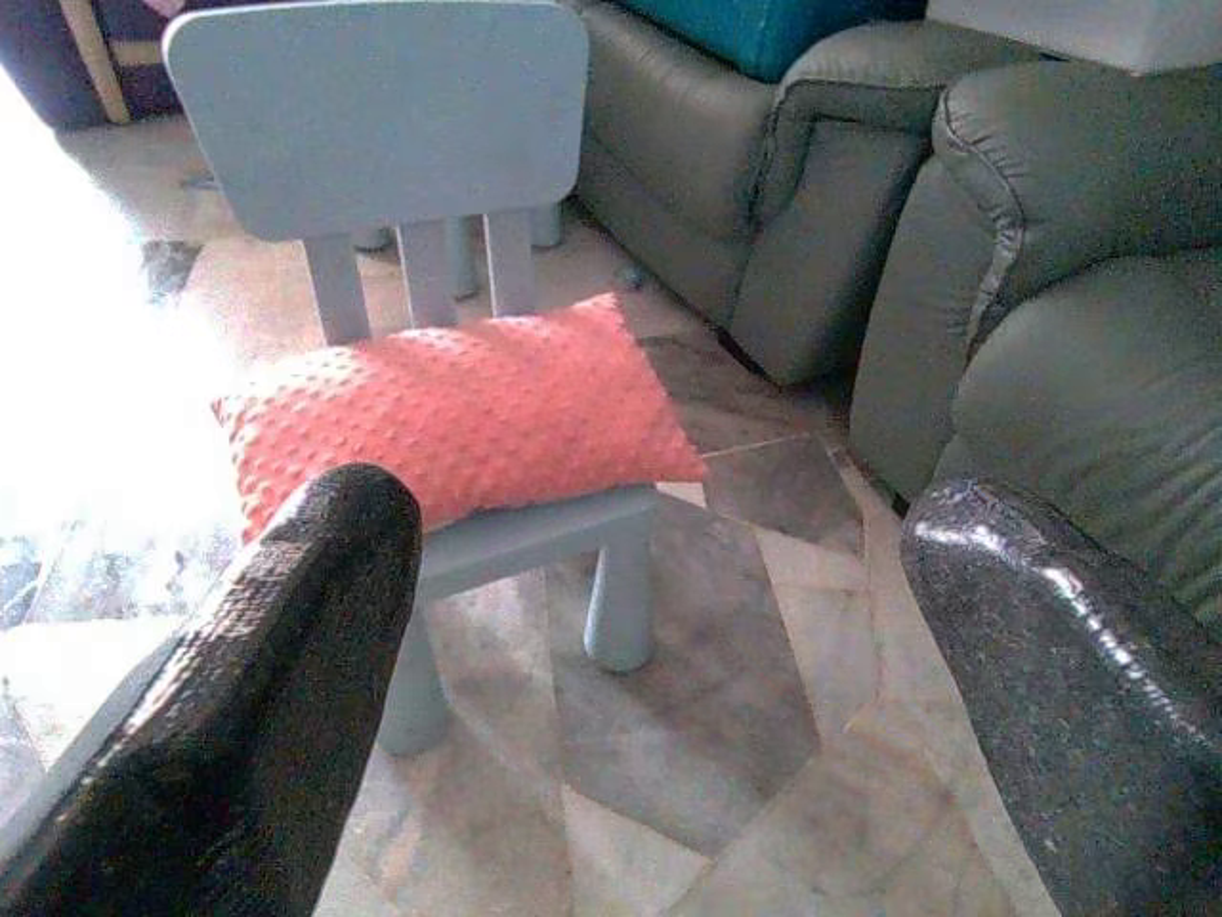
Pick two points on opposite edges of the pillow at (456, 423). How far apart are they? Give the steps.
Real size: about 40.8 cm
Edge pixels: (233, 465), (662, 385)
Size in pixels = sqrt((662 - 233)^2 + (465 - 385)^2) = 436 px
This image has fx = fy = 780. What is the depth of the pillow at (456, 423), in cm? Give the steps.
Distance from the camera = focal length * real size / size in pixels = 780 * 40.8 / 436 = 73.0 cm
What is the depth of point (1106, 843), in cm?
6.9
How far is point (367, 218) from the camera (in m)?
0.75
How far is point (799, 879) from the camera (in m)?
0.82
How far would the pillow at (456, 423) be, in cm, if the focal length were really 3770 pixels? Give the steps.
Distance from the camera = focal length * real size / size in pixels = 3770 * 40.8 / 436 = 352.8 cm
